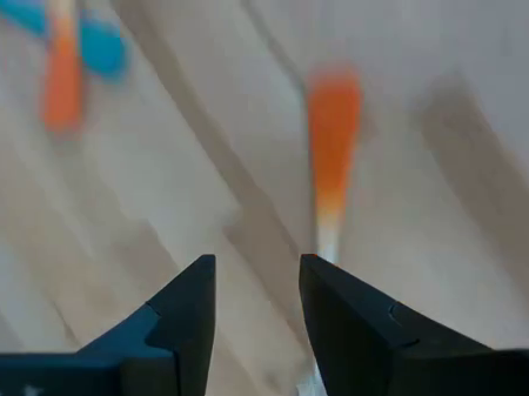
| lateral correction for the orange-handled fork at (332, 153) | Right. |
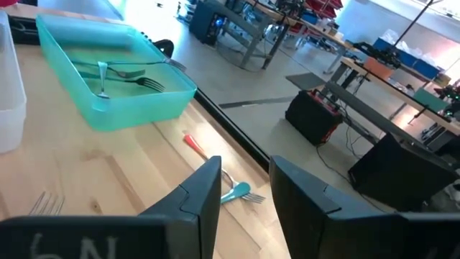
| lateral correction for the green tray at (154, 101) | Left. |
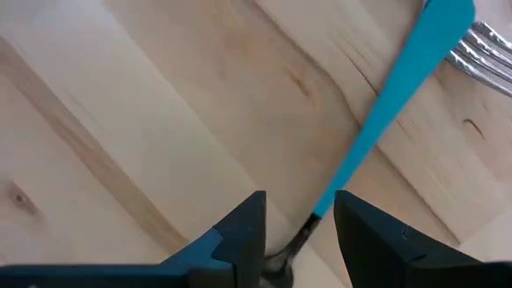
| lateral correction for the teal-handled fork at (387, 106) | Right. |
